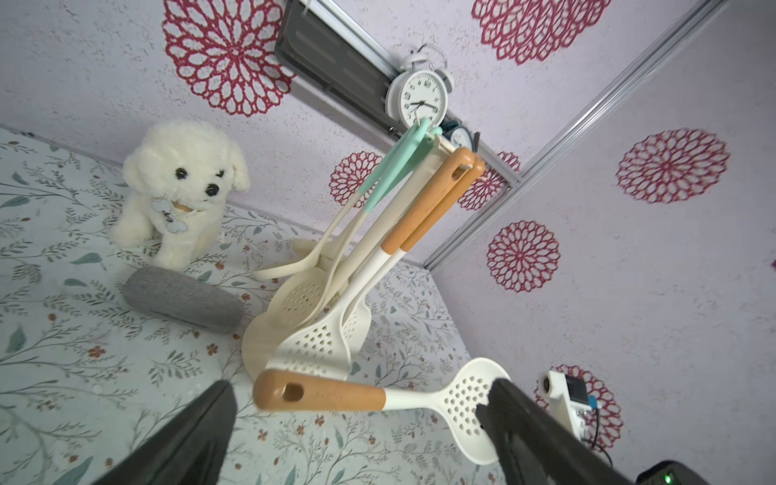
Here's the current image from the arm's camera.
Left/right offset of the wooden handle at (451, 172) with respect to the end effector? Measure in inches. 3.1 in to the right
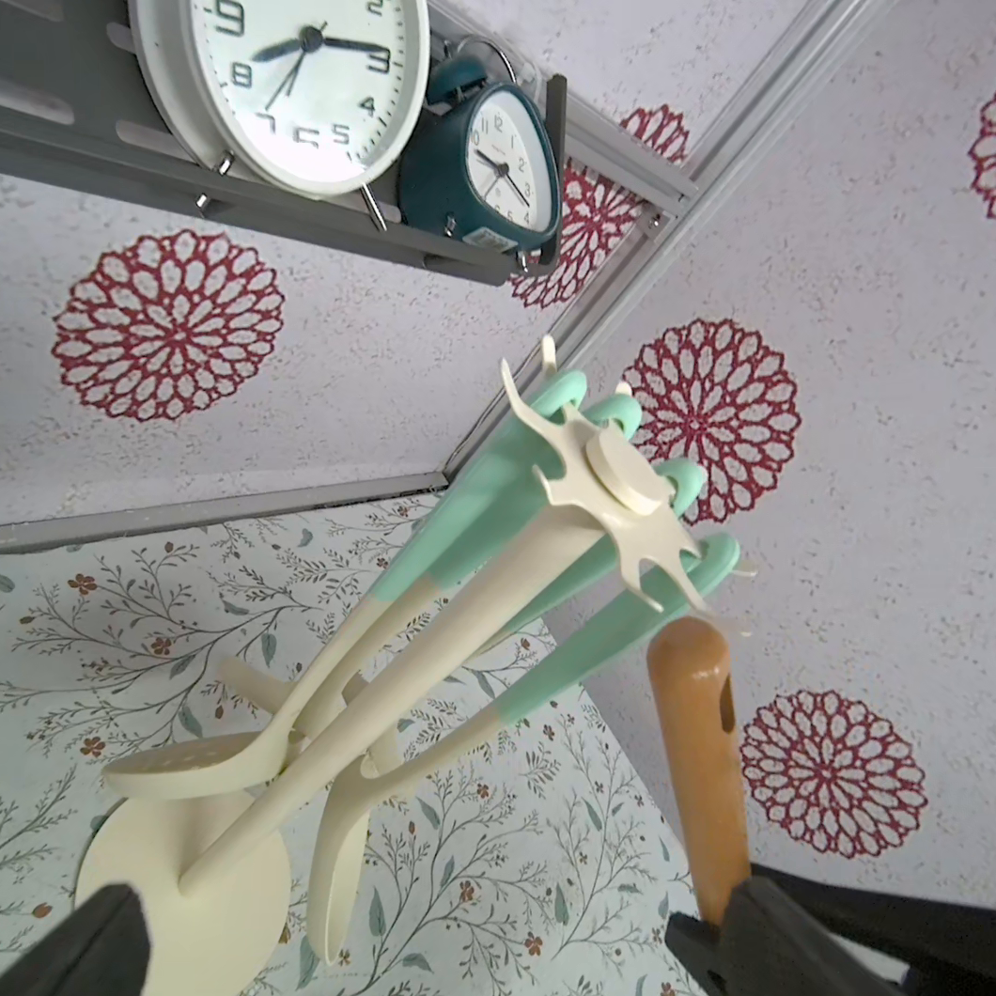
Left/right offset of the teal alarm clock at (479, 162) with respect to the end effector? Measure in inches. 0.6 in to the right
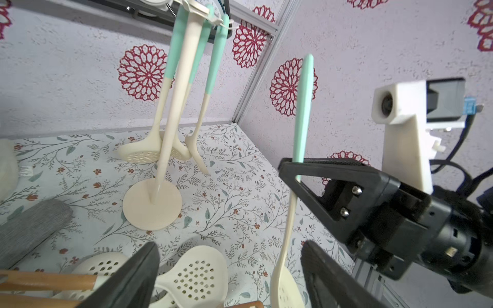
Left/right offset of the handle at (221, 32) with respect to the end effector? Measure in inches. 0.7 in to the left
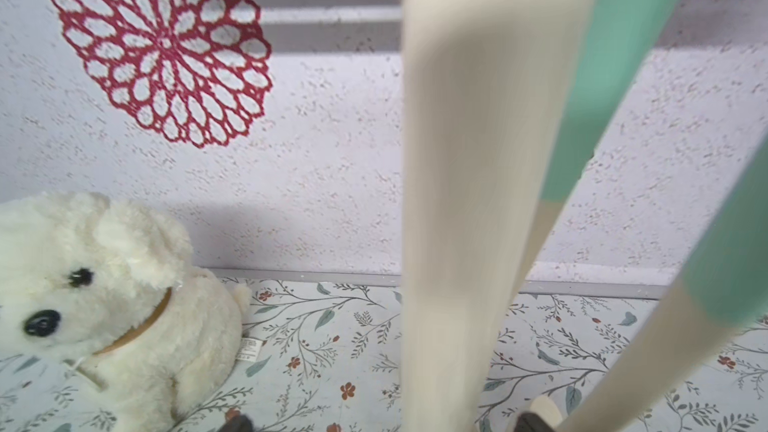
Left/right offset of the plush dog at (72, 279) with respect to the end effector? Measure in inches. 8.6 in to the left
